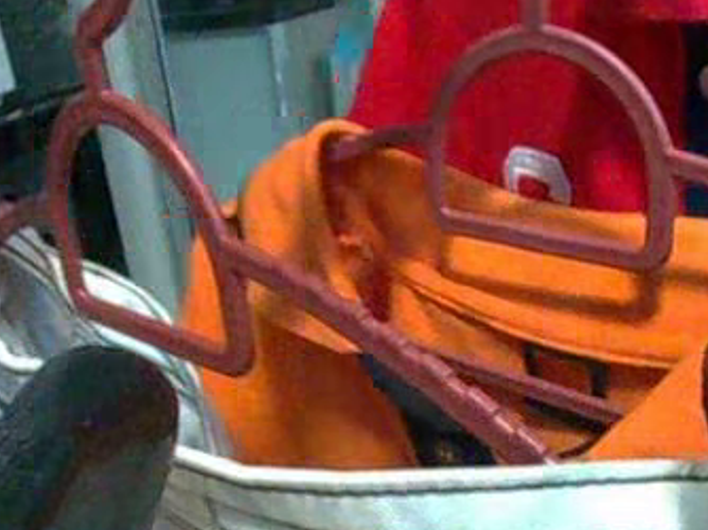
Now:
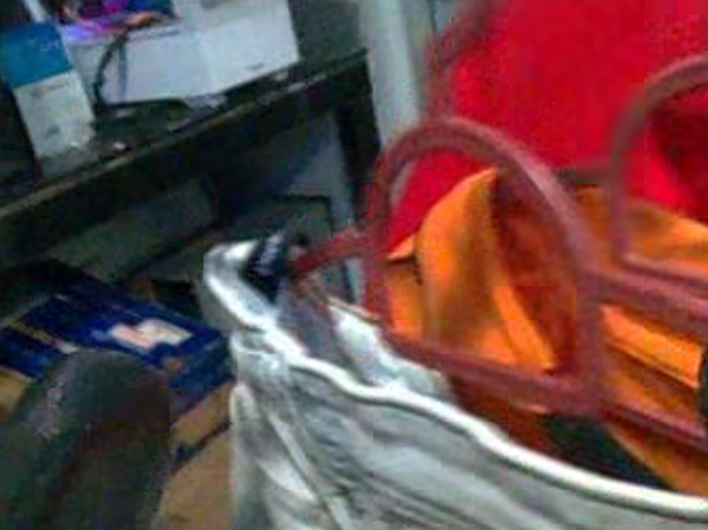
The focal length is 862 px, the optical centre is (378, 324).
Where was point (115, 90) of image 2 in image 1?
out of view
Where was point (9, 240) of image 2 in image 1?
out of view
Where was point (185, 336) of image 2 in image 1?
out of view
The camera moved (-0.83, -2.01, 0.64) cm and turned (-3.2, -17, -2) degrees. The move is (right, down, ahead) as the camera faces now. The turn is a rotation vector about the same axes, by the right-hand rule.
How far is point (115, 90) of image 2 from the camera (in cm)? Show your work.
In image 1: out of view, so can't triangulate
Depth ≈ 118.0 cm
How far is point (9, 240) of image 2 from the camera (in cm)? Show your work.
In image 1: out of view, so can't triangulate
Depth ≈ 90.1 cm
